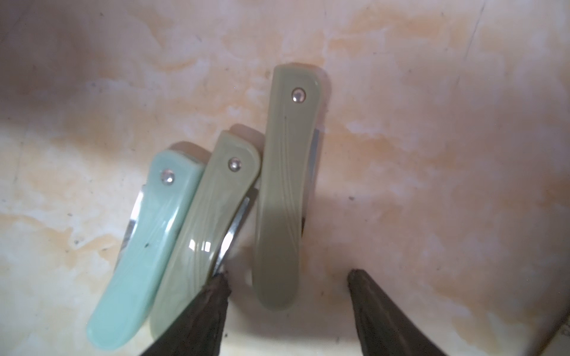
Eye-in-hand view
- To get the mint knife @ x=142, y=246 out of the picture by the longest sideways route, do I slide it left or right?
(1) left (2) right
- 2
- From the wrist camera's view, which side of the mint knife @ x=142, y=246 faces toward the gripper: left or right?
(1) right (2) left
- 1
